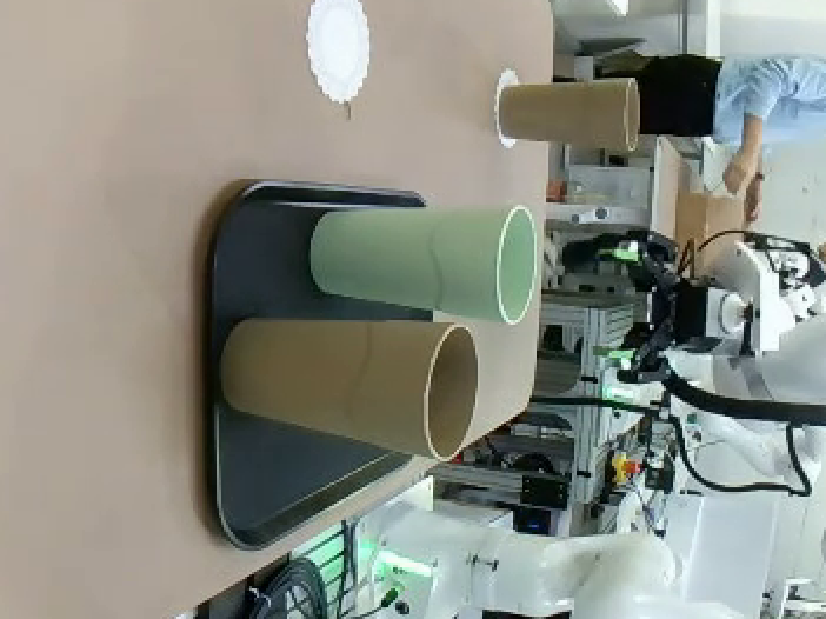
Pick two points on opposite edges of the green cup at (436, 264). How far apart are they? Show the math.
True size ≈ 17.5 cm
Edge pixels: (311, 264), (537, 264)
Size in pixels = 537 − 311 = 226 px
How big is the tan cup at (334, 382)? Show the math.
True size ≈ 17.0 cm
Edge pixels: (223, 374), (476, 393)
Size in pixels = √((476 − 223)² + (393 − 374)²) = 254 px
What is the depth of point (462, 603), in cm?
113.5
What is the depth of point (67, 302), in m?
0.42
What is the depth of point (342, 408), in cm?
51.3
